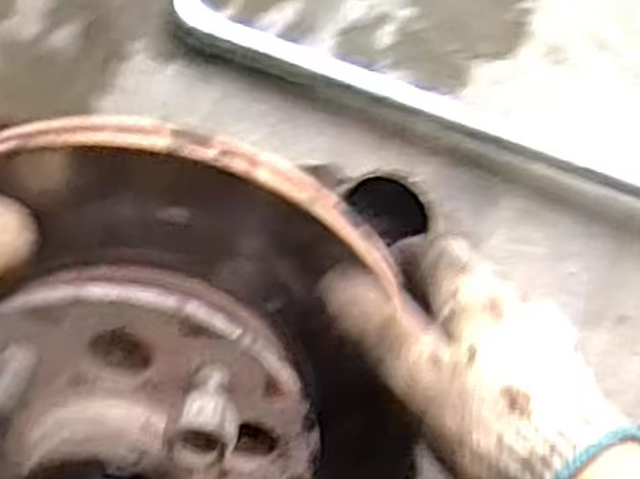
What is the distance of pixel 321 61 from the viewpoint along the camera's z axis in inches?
20.46

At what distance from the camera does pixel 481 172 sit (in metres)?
0.506

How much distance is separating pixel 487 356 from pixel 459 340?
0.013 metres

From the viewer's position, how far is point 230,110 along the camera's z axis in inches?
20.75

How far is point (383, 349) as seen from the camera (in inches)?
14.08

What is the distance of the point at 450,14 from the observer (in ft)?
1.693

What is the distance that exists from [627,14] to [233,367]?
0.303 metres

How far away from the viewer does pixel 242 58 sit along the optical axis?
525 millimetres

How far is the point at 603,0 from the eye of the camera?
50.6cm

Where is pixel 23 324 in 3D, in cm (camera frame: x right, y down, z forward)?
(-10.7, 3.1, 36.5)

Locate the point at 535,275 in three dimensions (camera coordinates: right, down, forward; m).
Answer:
(0.118, 0.020, 0.495)

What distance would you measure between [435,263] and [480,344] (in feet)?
0.180

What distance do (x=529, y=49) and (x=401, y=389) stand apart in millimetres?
246

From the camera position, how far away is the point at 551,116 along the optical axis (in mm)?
501

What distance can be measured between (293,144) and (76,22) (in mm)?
139

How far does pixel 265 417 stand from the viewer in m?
0.377

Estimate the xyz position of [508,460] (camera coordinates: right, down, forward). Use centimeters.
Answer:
(6.8, 8.0, 32.9)

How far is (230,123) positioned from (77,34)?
0.099m
